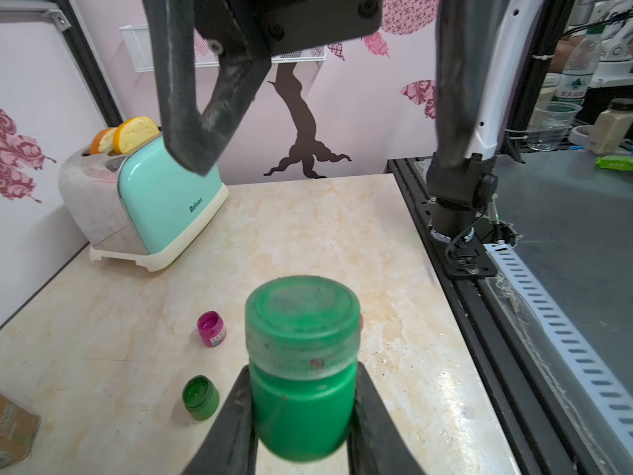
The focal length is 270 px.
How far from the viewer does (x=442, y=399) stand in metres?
0.304

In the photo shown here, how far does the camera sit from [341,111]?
2.284 feet

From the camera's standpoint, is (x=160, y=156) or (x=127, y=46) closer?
(x=160, y=156)

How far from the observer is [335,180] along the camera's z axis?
70.1 centimetres

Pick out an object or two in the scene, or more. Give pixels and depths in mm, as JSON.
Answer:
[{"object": "small green jar", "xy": [201, 398], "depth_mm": 291}, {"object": "magenta jar", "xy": [210, 329], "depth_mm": 347}, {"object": "green paint jar", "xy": [301, 406], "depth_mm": 72}]

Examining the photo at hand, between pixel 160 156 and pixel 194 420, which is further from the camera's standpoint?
pixel 160 156

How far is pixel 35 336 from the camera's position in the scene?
1.292 ft

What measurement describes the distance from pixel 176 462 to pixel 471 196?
1.544 ft

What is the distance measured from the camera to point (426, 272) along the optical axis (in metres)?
0.443

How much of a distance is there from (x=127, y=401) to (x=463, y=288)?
18.51 inches

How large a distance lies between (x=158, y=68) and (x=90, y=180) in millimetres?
461

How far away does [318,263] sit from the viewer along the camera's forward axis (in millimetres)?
475

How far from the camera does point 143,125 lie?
18.67 inches

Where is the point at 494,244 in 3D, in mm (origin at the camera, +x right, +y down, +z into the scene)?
(301, 10, 479)

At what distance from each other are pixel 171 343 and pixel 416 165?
673 millimetres

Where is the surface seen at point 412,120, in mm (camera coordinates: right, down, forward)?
(250, -291, 718)

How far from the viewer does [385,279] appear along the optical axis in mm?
438

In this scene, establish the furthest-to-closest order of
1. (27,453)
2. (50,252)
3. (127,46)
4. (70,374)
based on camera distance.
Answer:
1. (127,46)
2. (50,252)
3. (70,374)
4. (27,453)
